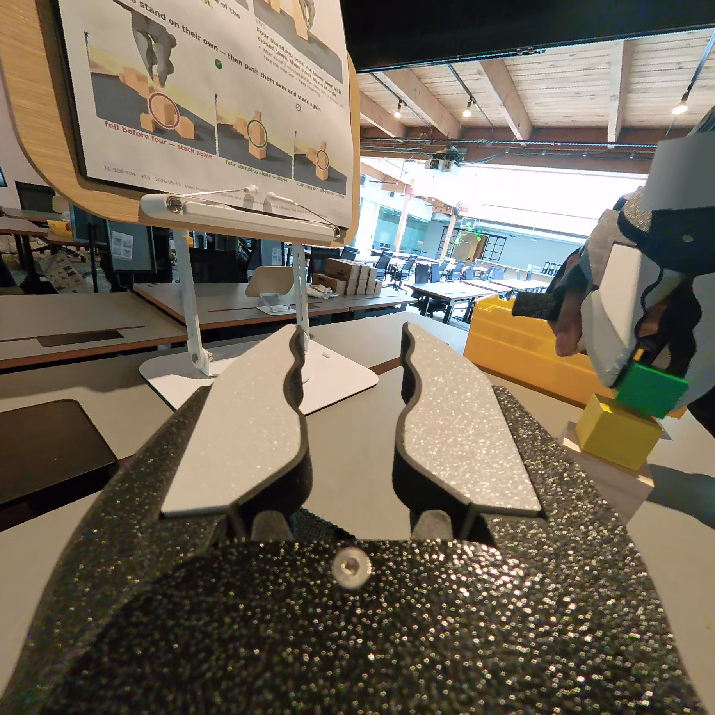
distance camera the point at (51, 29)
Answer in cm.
18.8
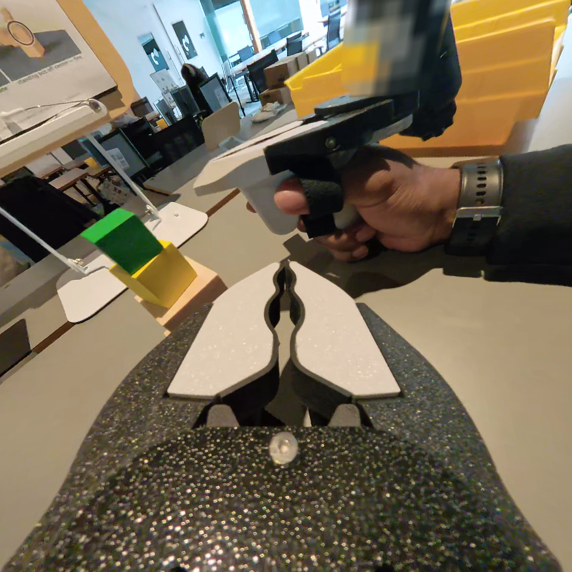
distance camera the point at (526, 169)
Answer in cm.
14.7
